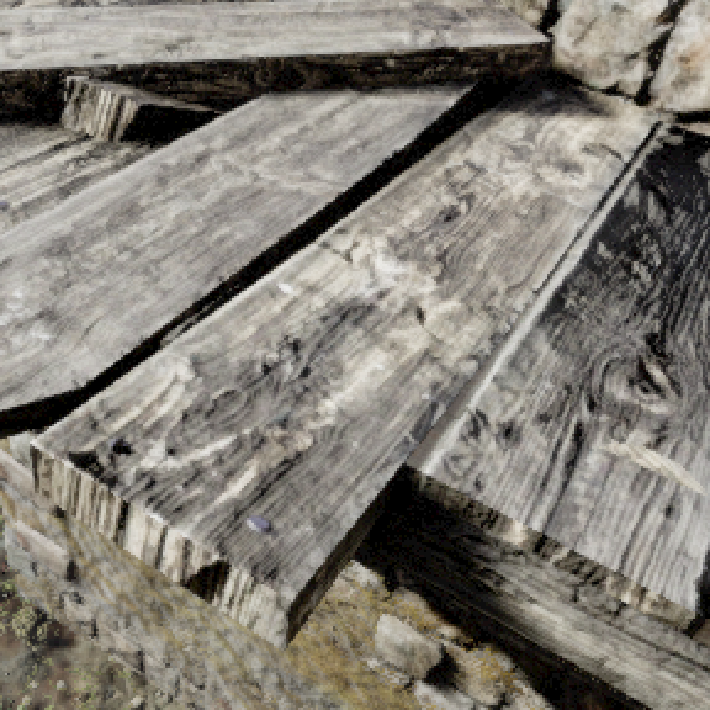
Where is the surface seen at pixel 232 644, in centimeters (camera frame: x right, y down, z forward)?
(-96, 223, 617)

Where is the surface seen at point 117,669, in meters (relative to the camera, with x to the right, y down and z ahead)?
(-2.21, 2.89, 7.32)

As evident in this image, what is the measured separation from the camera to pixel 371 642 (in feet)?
17.2

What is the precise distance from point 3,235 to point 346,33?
4.27 ft

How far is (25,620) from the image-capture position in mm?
7502

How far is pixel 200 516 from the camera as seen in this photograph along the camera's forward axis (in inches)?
43.8

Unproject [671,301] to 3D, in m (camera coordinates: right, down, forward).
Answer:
(0.72, -0.13, 1.83)

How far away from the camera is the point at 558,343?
1635 millimetres

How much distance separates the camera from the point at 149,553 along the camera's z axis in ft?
3.76

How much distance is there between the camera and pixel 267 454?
1234 mm

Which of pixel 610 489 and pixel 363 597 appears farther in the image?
pixel 363 597

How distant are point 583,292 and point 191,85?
1216mm

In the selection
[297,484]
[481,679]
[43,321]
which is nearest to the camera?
[297,484]

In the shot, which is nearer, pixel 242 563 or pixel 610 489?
pixel 242 563

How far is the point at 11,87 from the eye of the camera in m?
2.02

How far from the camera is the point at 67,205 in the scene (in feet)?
5.61

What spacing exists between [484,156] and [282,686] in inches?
198

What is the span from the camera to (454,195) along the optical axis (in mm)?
2033

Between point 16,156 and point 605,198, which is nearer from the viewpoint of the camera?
point 16,156

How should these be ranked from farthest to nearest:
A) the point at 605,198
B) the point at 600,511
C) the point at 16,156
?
1. the point at 605,198
2. the point at 16,156
3. the point at 600,511

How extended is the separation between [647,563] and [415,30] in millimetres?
1846

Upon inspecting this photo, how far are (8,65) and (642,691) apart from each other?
202 centimetres

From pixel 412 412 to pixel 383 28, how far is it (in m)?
1.57
